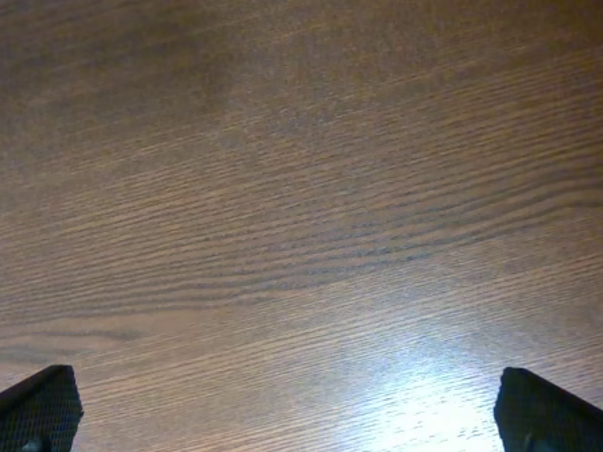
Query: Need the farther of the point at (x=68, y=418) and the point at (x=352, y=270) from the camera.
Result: The point at (x=352, y=270).
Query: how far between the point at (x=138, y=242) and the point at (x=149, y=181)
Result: 1.3 inches.
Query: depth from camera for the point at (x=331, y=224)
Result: 9.5 inches.
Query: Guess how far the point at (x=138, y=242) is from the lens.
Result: 9.3 inches.
